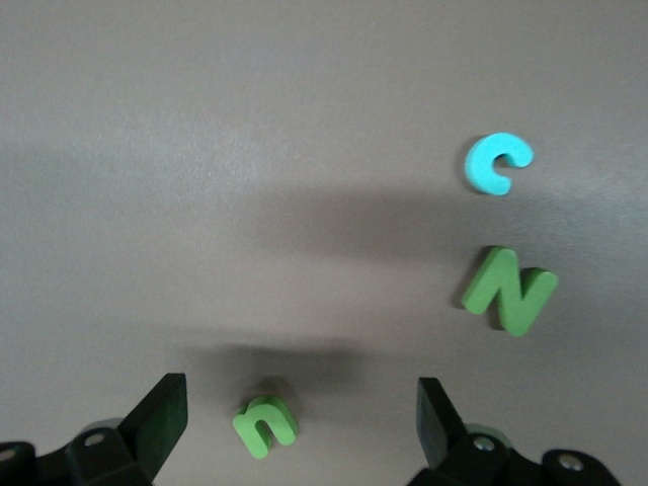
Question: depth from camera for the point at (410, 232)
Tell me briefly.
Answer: Looks like 17.7 cm.

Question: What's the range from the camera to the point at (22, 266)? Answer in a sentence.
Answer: The point at (22, 266) sits about 18.4 cm away.

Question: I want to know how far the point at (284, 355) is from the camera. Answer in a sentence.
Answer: It's about 18.6 cm away.

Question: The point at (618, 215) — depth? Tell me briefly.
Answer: 17.3 cm or so.

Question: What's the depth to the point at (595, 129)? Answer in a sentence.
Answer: Its depth is about 16.8 cm.

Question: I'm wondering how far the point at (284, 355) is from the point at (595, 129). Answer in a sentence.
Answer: That's roughly 17.2 cm.

